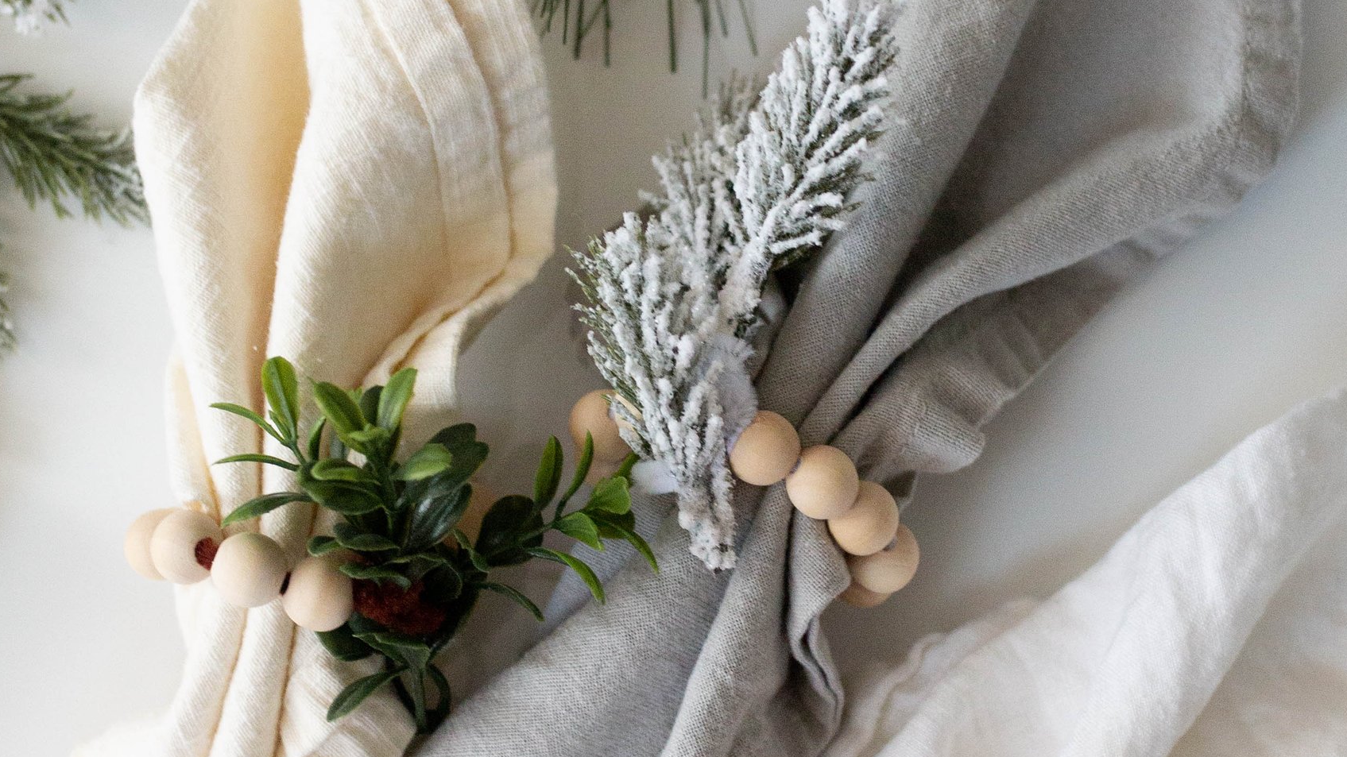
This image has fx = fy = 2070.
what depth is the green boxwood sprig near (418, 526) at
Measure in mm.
411 millimetres

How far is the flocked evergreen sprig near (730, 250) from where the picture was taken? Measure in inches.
16.2 inches

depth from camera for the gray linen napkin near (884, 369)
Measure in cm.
43.6 centimetres

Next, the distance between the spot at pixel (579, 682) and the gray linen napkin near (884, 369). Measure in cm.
9.1 centimetres

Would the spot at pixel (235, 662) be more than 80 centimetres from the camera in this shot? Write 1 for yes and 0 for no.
0

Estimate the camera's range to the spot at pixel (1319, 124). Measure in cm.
46.7 centimetres

